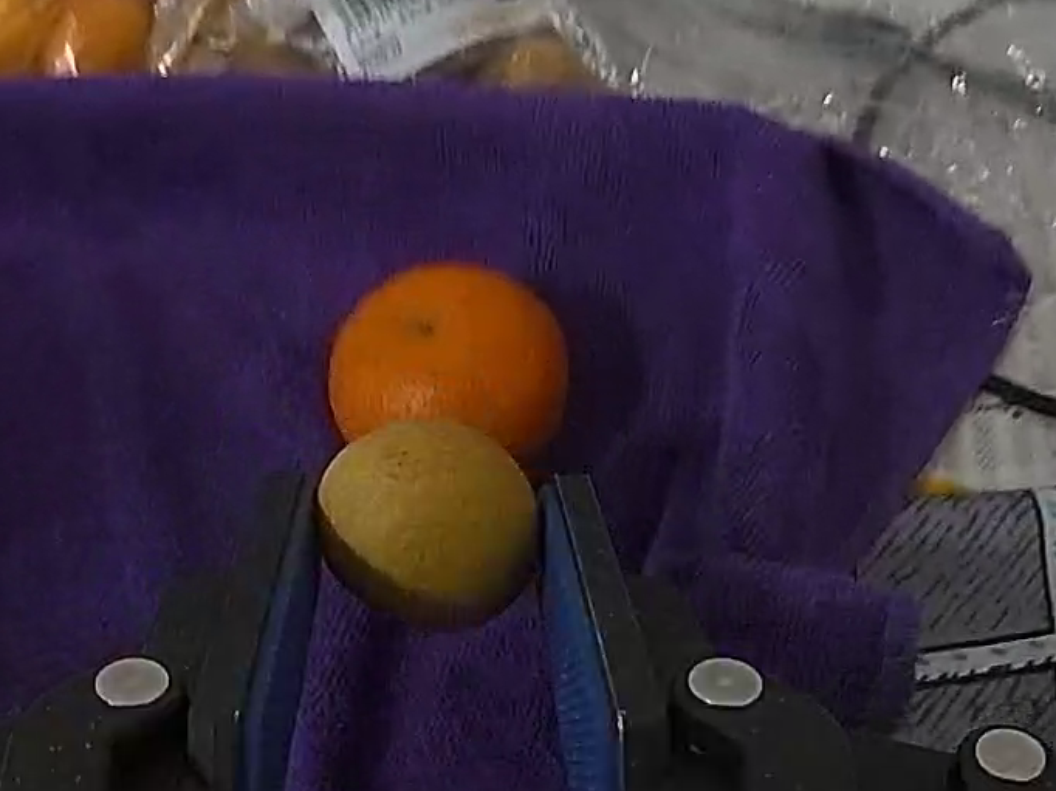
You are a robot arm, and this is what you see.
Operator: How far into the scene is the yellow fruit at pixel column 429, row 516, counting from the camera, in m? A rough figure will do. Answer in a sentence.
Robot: The camera sees the yellow fruit at pixel column 429, row 516 at a depth of 0.11m.
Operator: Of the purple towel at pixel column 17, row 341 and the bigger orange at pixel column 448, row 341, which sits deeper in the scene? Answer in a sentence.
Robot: Measured from the camera, the farther of the purple towel at pixel column 17, row 341 and the bigger orange at pixel column 448, row 341 is the purple towel.
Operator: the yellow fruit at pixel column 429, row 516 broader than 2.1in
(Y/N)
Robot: N
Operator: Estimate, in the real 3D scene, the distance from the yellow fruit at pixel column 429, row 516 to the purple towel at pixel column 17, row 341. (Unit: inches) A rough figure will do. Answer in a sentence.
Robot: The yellow fruit at pixel column 429, row 516 and the purple towel at pixel column 17, row 341 are 5in apart.
